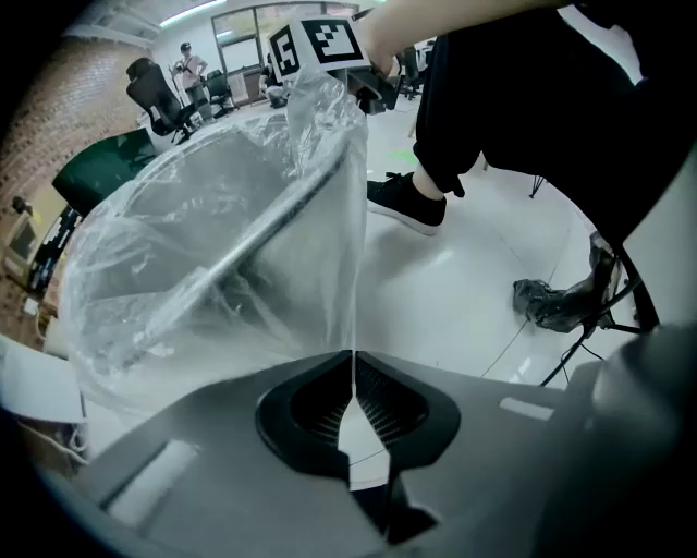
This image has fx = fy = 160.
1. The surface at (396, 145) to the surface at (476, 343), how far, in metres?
0.973 m.
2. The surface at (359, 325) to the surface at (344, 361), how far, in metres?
0.242 m.
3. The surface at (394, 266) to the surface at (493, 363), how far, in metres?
0.331 m.
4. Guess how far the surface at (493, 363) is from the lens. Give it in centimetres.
27.4 cm.
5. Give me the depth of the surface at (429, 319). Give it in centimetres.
33.1 cm.
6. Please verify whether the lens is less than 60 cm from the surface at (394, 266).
Yes.
